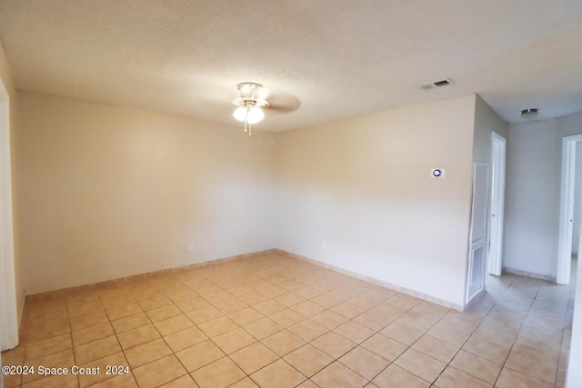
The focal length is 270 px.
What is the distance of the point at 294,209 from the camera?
5.04m

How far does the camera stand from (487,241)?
357 centimetres

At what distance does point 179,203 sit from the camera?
4.12m

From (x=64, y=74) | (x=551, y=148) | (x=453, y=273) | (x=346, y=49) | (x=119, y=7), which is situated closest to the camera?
(x=119, y=7)

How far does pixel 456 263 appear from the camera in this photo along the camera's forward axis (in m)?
3.02

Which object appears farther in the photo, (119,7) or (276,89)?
(276,89)

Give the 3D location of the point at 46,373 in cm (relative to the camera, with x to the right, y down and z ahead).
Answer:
(-176, 130, 192)

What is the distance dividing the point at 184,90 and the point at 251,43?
1.33 m

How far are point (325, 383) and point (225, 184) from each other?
3.42 metres

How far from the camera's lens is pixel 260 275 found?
13.2 ft

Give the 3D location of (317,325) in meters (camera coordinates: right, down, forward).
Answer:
(0.27, 1.31, 2.65)

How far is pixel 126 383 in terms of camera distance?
184cm

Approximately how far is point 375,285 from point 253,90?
117 inches

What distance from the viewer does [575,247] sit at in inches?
219

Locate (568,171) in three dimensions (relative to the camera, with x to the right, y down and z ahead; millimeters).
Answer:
(3807, -312, 3658)

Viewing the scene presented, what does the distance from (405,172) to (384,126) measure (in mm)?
684

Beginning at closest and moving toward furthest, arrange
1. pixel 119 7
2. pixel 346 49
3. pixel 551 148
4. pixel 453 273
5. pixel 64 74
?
pixel 119 7 < pixel 346 49 < pixel 64 74 < pixel 453 273 < pixel 551 148

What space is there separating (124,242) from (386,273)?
142 inches

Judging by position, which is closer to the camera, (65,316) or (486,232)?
(65,316)

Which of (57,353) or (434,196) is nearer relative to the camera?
(57,353)

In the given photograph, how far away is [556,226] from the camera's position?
12.5 feet

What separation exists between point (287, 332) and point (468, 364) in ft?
4.89

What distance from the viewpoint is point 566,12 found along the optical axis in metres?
1.49
